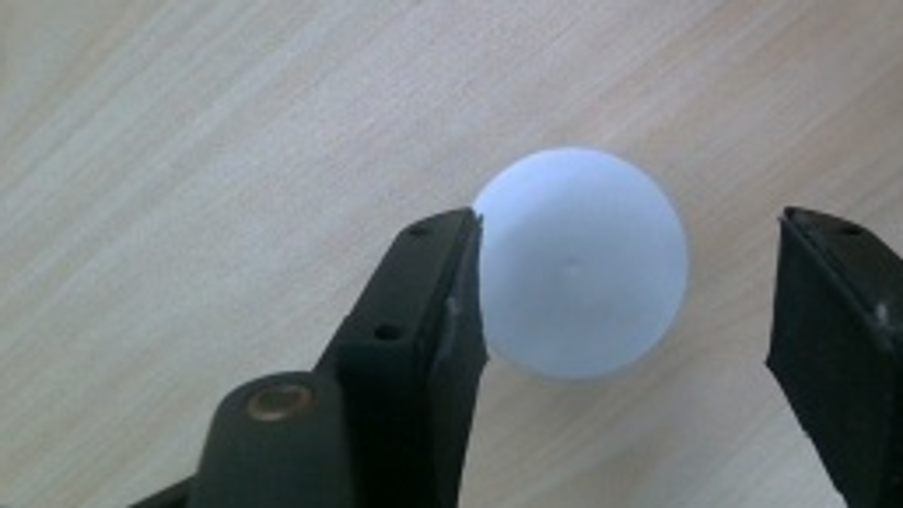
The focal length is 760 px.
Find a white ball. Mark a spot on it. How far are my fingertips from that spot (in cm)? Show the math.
Where the fingertips would meet: pixel (625, 264), depth ≈ 11.2 cm
White ball: pixel (586, 261), depth ≈ 12.9 cm
Forward = object depth - fingertip depth = 12.9 - 11.2 = 1.7 cm
Right of the fingertips ≈ -0.5 cm
Down from the fingertips ≈ 0.0 cm
Distance = √(forward² + right² + down²) = √(1.7² + (-0.5)² + 0.0²) = 1.8 cm
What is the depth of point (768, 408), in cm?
18.5
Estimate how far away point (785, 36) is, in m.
0.181
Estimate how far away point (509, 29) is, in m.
0.180
